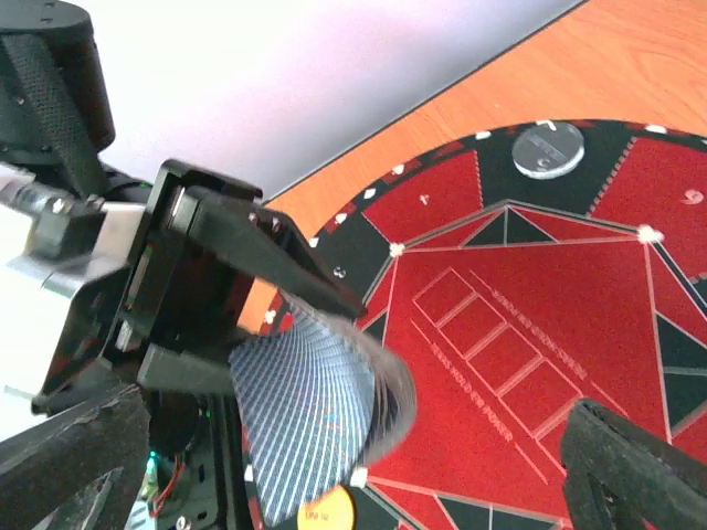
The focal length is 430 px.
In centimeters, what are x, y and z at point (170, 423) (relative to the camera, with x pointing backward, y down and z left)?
(-38.7, 14.5, 16.5)

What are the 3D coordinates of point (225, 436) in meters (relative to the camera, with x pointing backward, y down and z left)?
(-0.404, 0.163, 0.119)

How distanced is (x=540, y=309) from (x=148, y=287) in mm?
280

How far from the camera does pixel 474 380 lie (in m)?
0.333

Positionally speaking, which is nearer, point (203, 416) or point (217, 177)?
point (217, 177)

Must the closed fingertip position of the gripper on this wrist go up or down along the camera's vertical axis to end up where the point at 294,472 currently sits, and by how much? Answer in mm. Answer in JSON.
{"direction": "down", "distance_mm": 34}

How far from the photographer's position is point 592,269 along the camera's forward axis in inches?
13.11

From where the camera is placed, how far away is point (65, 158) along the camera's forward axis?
0.620 feet

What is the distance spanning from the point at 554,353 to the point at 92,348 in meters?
0.293

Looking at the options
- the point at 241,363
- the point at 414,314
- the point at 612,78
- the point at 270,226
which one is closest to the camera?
the point at 241,363

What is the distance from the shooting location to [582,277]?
33.4 cm

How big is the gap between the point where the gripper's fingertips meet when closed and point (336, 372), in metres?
0.055

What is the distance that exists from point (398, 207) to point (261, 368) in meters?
0.304

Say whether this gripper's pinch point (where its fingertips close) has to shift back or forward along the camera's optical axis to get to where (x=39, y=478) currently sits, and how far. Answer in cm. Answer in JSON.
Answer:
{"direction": "back", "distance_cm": 3.2}

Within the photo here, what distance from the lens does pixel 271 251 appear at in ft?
0.581

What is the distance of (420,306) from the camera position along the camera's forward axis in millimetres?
386

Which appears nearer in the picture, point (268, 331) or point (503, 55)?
point (268, 331)

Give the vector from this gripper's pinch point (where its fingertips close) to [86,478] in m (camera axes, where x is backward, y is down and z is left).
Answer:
(0.019, 0.006, 0.049)

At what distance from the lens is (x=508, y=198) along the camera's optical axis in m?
0.399

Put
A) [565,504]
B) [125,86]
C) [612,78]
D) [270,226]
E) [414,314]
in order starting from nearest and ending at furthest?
1. [270,226]
2. [565,504]
3. [414,314]
4. [612,78]
5. [125,86]

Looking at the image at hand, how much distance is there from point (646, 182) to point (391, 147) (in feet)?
0.857

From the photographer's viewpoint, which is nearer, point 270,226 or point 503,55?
point 270,226

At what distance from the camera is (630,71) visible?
408mm

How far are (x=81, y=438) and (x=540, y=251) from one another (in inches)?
13.94

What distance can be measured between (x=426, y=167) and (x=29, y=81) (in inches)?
14.18

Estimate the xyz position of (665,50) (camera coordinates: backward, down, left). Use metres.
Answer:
(-0.402, -0.200, -0.294)

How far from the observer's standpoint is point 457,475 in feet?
1.003
